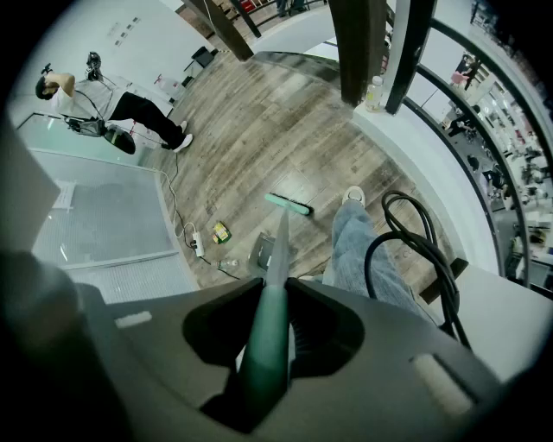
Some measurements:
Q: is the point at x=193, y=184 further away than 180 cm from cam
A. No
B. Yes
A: A.
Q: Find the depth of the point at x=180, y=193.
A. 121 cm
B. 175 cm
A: A.
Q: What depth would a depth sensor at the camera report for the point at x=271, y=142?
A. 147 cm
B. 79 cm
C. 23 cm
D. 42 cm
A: B.
